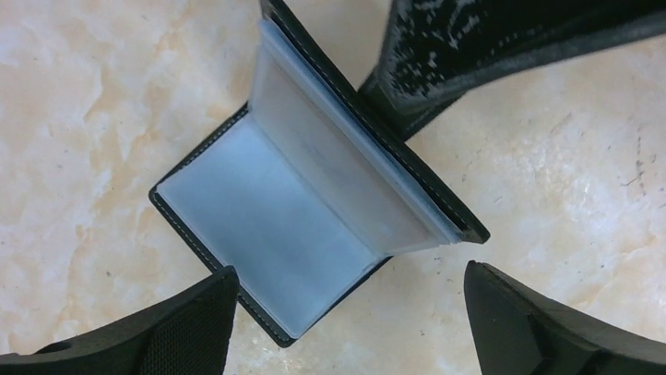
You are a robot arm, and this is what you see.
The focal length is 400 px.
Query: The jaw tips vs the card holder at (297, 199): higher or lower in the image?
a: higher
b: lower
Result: b: lower
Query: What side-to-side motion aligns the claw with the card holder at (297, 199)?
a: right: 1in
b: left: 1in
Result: b: left: 1in
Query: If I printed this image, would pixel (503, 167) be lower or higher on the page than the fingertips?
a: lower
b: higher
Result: b: higher
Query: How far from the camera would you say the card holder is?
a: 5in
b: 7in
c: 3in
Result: b: 7in
